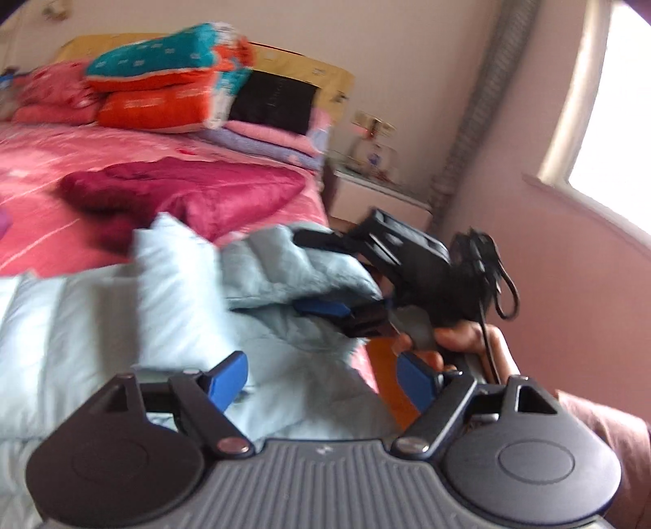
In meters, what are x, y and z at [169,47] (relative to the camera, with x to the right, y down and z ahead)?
(-0.543, -0.819, 0.692)

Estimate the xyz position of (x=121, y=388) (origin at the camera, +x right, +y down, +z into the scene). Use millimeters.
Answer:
(-65, 32, 76)

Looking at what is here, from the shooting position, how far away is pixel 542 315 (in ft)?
3.04

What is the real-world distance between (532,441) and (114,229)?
0.41m

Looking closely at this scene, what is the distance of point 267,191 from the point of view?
49.3 cm

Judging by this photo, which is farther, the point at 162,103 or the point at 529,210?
the point at 529,210

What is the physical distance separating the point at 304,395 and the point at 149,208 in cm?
27.4

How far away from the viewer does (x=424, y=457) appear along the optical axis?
0.185 feet

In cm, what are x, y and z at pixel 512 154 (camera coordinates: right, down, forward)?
(86.6, -61.0, 112.8)

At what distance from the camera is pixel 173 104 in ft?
2.80

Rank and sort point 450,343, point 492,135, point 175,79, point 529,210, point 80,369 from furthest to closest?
point 492,135, point 529,210, point 175,79, point 450,343, point 80,369

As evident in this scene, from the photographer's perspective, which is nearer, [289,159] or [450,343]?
[450,343]

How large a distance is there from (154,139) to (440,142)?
5.039 feet

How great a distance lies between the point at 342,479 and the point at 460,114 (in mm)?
1987

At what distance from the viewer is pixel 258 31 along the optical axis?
1.15 m

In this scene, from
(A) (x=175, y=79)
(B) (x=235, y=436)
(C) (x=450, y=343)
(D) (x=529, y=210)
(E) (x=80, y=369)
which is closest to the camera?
(B) (x=235, y=436)

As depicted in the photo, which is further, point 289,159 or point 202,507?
point 289,159

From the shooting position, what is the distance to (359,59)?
1300 mm

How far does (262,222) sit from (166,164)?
25.2cm

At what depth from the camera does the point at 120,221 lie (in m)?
0.31

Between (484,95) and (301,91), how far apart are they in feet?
3.10

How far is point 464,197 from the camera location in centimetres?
144.1

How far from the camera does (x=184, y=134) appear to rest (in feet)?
3.29
